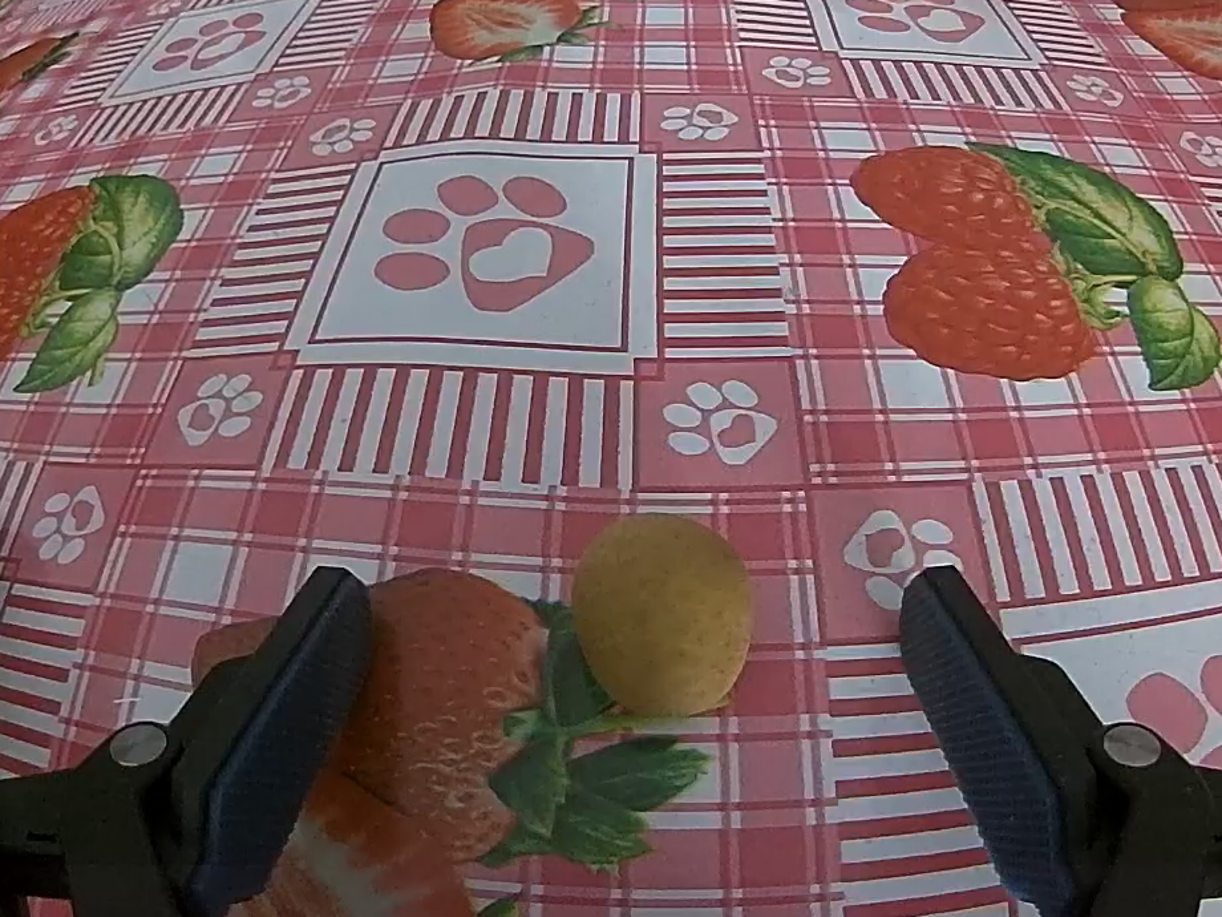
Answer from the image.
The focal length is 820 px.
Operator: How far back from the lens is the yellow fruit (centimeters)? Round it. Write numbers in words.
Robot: Ten centimetres
